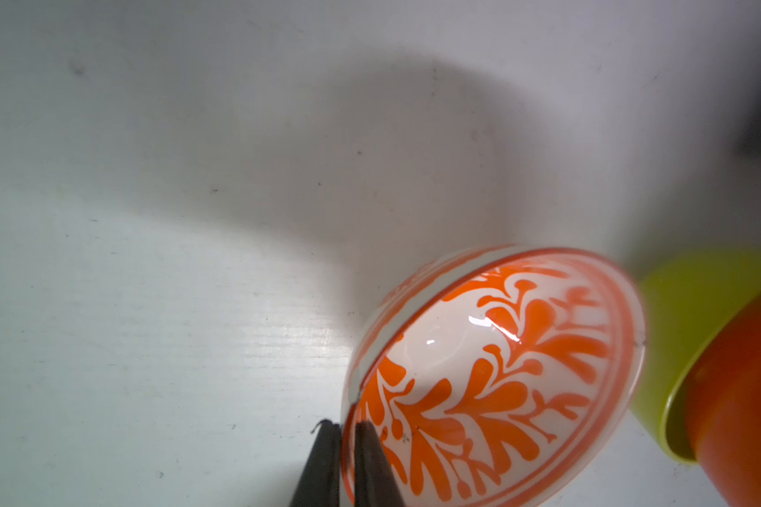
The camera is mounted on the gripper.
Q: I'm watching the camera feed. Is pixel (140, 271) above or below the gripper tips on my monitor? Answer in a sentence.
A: Pixel (140, 271) appears above the gripper tips in the photo.
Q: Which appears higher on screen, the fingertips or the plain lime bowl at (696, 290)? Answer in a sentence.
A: In the photo, the plain lime bowl at (696, 290) appears higher than the fingertips.
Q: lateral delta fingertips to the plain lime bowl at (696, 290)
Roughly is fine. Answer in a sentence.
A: It's 6 inches to the right.
